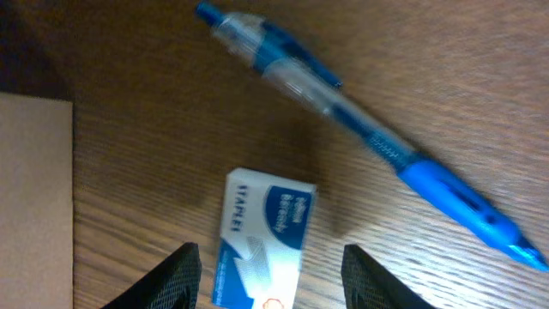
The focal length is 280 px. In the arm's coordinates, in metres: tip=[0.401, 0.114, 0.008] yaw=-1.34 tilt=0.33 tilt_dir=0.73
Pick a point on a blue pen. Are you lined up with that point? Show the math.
Blue pen: pixel (268, 48)
Spot straight below the gripper: (271, 254)
Gap right in the image ≈ -0.003 m
Gap up in the image ≈ 0.070 m
Image right, in the arm's axes = (cos(yaw), sin(yaw)) = (cos(-1.34), sin(-1.34)) = (0.229, -0.973)
Image up, in the arm's axes = (-sin(yaw), cos(yaw)) = (0.973, 0.229)
Move = gap right * image right + gap up * image up = -0.003 * (0.229, -0.973) + 0.070 * (0.973, 0.229) = (0.067, 0.019) m
Goal = tip + move = (0.401, 0.114) + (0.067, 0.019) = (0.468, 0.133) m
Distance to move = sqrt(0.067^2 + 0.019^2) = 0.070 m
Lined up (within 0.02 m)? 0.070 >= 0.02, so no
